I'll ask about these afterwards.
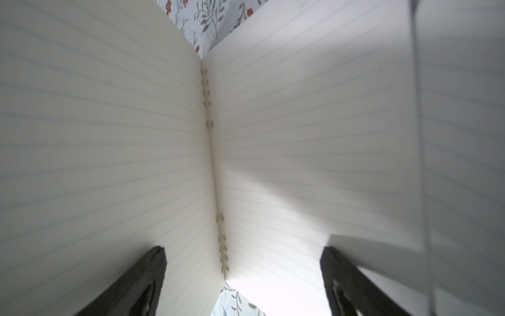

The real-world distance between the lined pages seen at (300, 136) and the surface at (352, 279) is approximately 66 mm.
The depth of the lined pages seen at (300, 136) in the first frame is 104 mm.
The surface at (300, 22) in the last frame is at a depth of 95 mm.
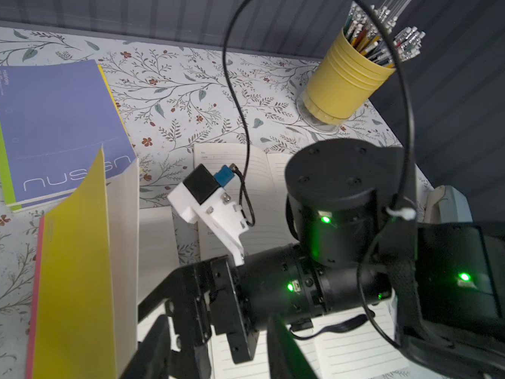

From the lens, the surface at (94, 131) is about 322 mm away.
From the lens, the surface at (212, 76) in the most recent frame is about 511 mm away.
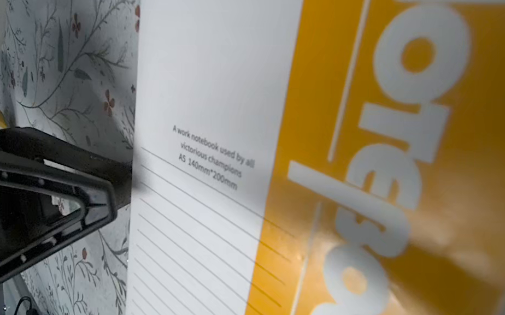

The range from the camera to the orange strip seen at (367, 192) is 100 mm.
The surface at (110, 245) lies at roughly 220 mm from the camera.
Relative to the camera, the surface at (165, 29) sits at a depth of 153 mm.
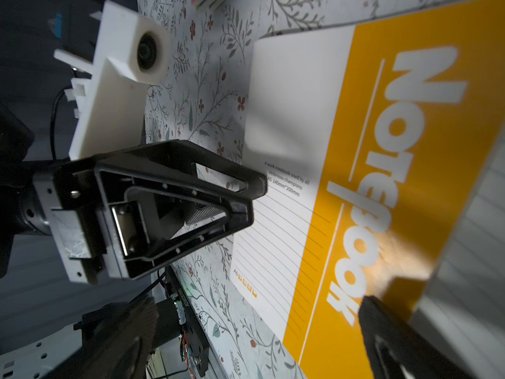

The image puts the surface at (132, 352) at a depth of 84 mm.
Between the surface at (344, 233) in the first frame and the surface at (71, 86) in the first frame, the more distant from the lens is the surface at (344, 233) in the first frame.
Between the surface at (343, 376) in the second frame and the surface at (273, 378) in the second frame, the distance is 304 mm.
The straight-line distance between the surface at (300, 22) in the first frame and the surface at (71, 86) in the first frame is 108 mm.
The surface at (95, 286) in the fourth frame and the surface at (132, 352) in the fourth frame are 671 mm apart.
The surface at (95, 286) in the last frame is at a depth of 600 mm.
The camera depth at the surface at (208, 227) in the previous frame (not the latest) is 146 mm.
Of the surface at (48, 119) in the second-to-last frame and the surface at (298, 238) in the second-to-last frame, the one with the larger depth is the surface at (48, 119) in the second-to-last frame.
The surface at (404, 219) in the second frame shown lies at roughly 133 mm from the camera.
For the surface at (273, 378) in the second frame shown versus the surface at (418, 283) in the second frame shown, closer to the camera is the surface at (273, 378) in the second frame shown.
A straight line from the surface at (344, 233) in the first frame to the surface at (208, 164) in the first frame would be 110 mm long.
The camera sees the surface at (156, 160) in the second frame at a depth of 363 mm.
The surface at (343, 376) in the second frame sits 328 mm from the camera.
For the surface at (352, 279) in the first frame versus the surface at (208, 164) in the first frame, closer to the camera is the surface at (352, 279) in the first frame.
